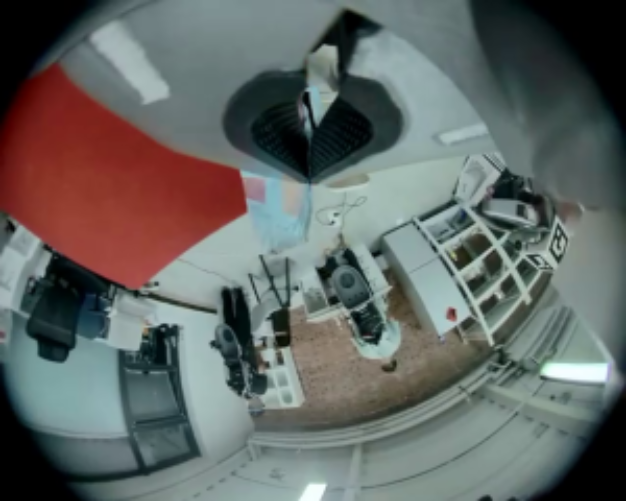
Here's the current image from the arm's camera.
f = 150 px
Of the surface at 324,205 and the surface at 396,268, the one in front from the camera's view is the surface at 324,205.
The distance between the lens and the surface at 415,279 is 1.6 m.
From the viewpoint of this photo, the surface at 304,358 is 2.1 m away.
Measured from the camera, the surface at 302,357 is 2.1 m away.
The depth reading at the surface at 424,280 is 1.5 m.
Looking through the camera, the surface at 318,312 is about 1.9 m away.
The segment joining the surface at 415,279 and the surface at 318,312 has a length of 1.3 m.
